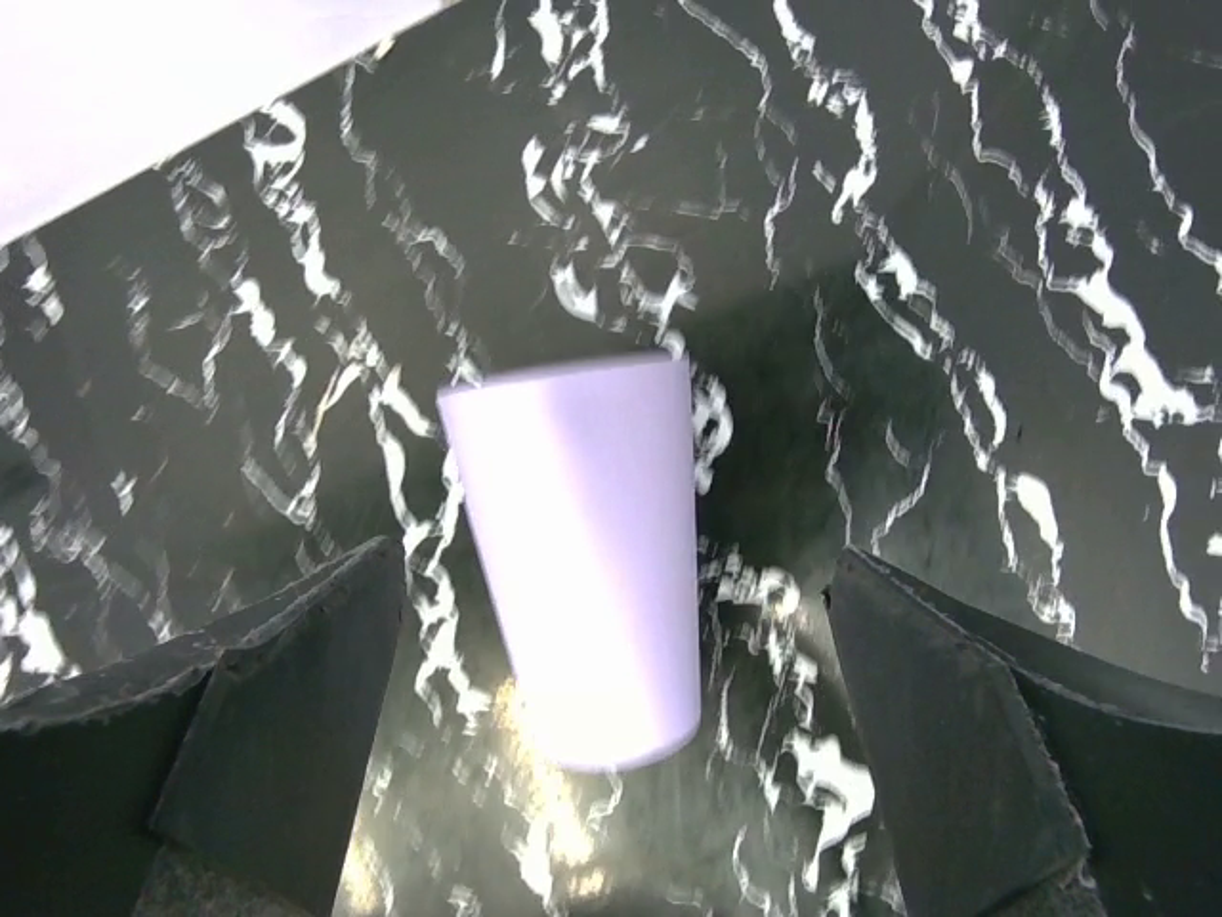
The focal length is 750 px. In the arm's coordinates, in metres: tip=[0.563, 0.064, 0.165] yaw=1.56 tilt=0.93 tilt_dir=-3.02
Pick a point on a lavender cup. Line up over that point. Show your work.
Lavender cup: at (573, 575)
Where the gripper would land: (660, 543)
Error right in the image ≈ -0.025 m
Error up in the image ≈ -0.009 m
Image right, in the arm's axes = (cos(yaw), sin(yaw)) = (cos(1.56), sin(1.56)) = (0.011, 1.000)
Image up, in the arm's axes = (-sin(yaw), cos(yaw)) = (-1.000, 0.011)
Move = error right × image right + error up × image up = -0.025 × (0.011, 1.000) + (-0.009) × (-1.000, 0.011) = (0.009, -0.025) m
Goal = tip + move = (0.563, 0.064) + (0.009, -0.025) = (0.572, 0.039) m
Length of the move = √(0.009² + (-0.025)²) = 0.027 m
Lined up before the move (within 0.02 m)? 0.027 ≥ 0.02, so no
